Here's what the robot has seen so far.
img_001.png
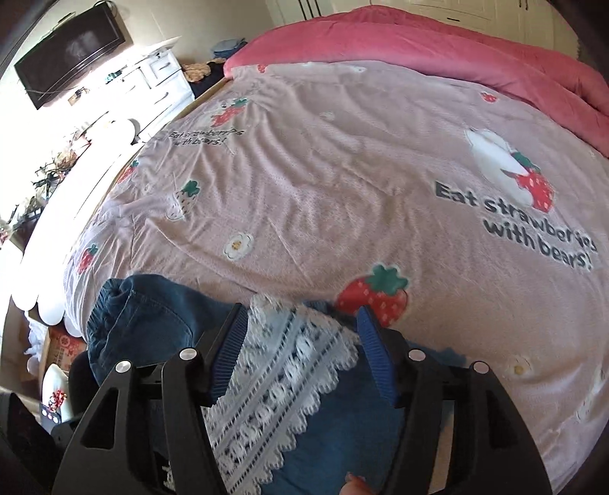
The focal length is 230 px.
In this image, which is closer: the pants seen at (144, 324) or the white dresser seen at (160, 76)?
pants
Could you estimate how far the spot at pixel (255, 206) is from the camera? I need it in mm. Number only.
273
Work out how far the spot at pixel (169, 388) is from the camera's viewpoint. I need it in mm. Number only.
53
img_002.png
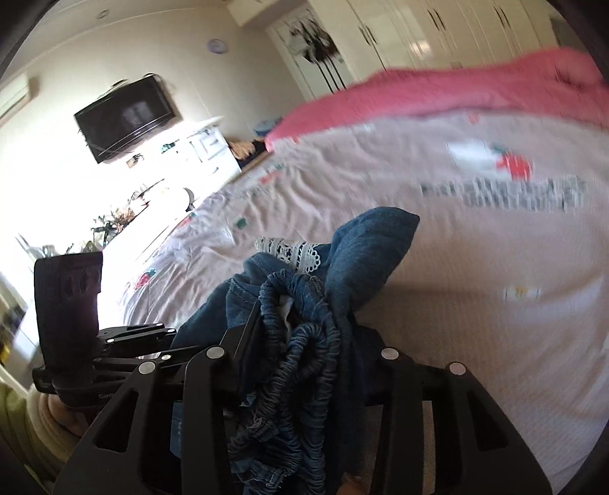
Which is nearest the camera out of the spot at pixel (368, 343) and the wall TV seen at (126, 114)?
spot at pixel (368, 343)
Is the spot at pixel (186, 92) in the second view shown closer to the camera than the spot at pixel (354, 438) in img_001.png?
No
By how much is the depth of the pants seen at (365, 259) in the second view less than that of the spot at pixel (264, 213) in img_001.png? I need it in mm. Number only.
147
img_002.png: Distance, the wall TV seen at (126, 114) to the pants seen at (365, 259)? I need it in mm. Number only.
1981
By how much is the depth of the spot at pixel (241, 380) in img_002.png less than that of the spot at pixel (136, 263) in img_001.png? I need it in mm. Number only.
212
